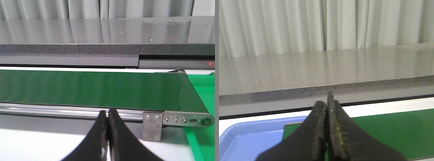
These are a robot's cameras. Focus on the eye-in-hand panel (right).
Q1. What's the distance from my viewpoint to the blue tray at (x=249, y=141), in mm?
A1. 475 millimeters

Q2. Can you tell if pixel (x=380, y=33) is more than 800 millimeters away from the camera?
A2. Yes

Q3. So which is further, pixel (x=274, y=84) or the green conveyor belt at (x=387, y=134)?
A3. Pixel (x=274, y=84)

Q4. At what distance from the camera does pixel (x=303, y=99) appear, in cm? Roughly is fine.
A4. 60 centimeters

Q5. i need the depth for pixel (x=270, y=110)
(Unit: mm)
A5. 606 millimeters

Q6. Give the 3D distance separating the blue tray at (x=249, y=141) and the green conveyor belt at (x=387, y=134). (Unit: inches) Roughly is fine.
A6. 15 inches

